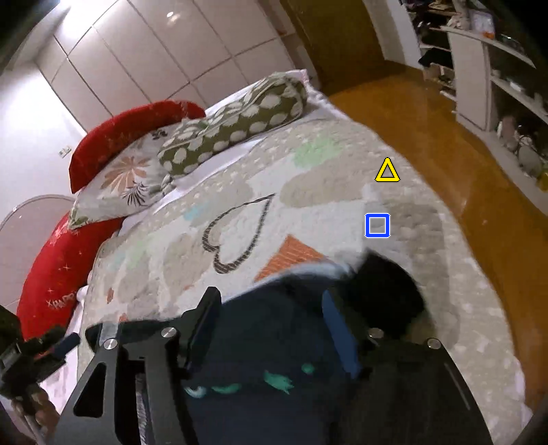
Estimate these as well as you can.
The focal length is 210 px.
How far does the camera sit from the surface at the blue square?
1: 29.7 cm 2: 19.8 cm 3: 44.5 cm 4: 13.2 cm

2: 19.8 cm

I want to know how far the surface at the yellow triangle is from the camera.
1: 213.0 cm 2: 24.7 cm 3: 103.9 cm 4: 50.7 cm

2: 24.7 cm

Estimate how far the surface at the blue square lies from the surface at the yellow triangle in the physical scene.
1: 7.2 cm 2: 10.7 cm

2: 10.7 cm

